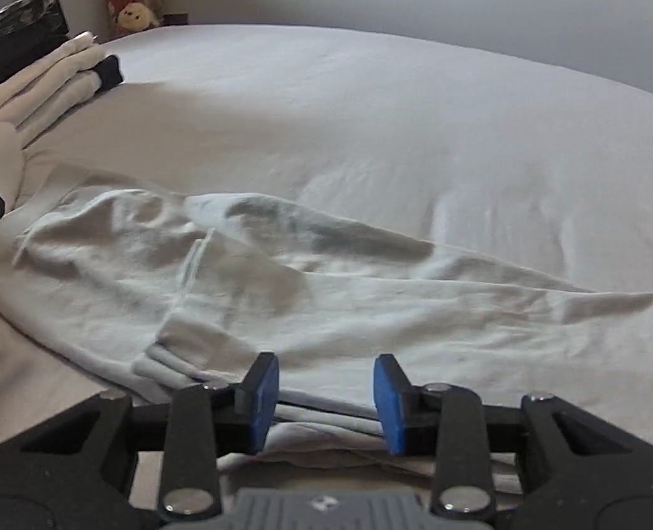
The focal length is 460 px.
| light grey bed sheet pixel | (462, 132) |
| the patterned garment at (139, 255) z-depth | patterned garment not visible |
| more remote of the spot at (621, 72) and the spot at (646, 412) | the spot at (621, 72) |
